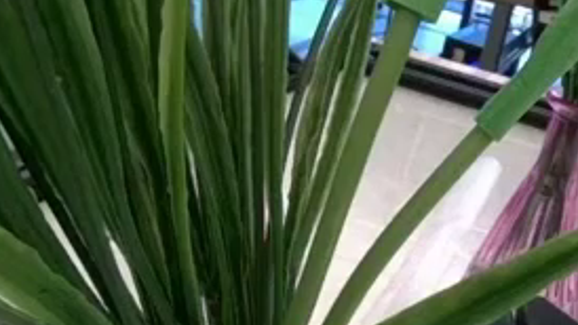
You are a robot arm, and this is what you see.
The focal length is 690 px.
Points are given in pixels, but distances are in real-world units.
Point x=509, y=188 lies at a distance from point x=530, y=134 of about 152 millimeters.
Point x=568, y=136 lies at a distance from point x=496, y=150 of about 322 millimeters.
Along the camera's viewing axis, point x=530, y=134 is 669 millimeters out.
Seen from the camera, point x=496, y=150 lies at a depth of 613 millimeters.
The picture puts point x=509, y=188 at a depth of 541 millimeters.
